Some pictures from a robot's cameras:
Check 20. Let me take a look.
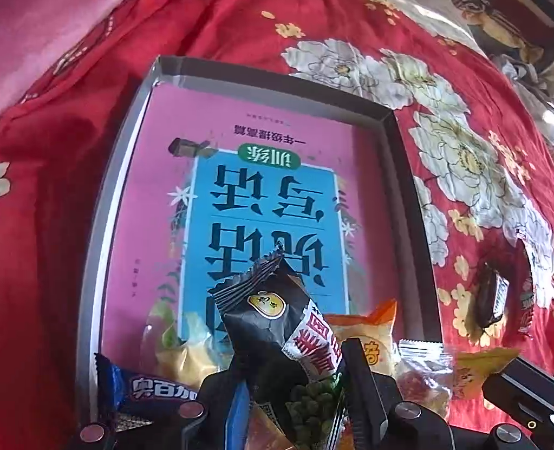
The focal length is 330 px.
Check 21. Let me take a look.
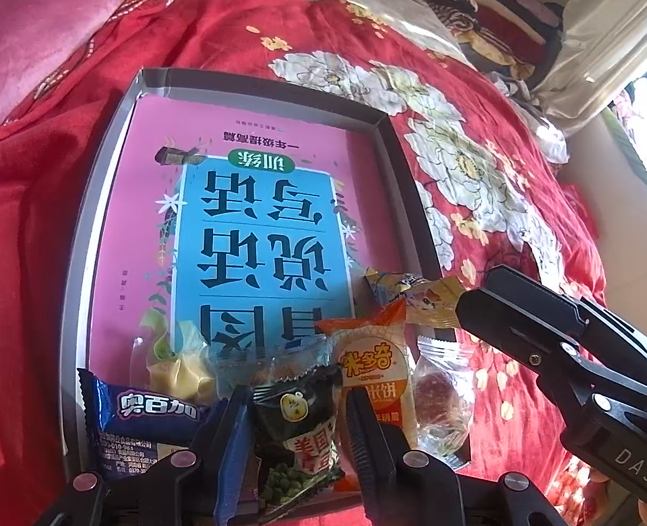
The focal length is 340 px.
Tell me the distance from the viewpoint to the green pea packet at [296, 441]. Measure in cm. 9.9 cm
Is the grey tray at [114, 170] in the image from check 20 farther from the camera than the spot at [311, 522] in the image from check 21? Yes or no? yes
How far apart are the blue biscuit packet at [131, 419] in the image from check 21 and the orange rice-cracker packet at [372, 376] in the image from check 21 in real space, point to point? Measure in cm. 11.0 cm
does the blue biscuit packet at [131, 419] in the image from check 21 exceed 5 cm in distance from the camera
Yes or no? yes
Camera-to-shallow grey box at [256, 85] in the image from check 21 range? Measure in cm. 25.4 cm
